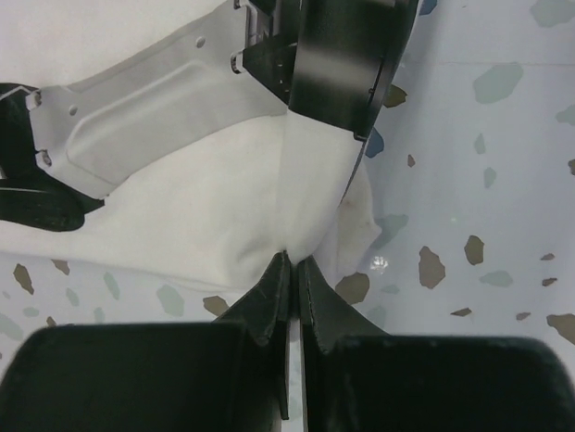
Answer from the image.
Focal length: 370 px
What's the distance to the point at [518, 317] from the camera position (meters)? No need to be exact. Tell me briefly.
0.16 metres.
I'm wondering how far the point at [251, 262] is from the point at [344, 128]. (in meters) No need to be exact. Tell me briefly.
roughly 0.07 metres
Where along the depth axis is the point at [372, 256], counting from the camera (meters)? No need to be exact. Tell me briefly.
0.17 metres from the camera.
How far is the point at [424, 59] from me, looking through this camera (meters)? No need to be exact. Answer in a sentence.
I'd say 0.14 metres.
I'm trying to tell which is farther from the camera, the point at [100, 100] or the point at [344, 128]. Answer in a sentence.
The more distant is the point at [100, 100].
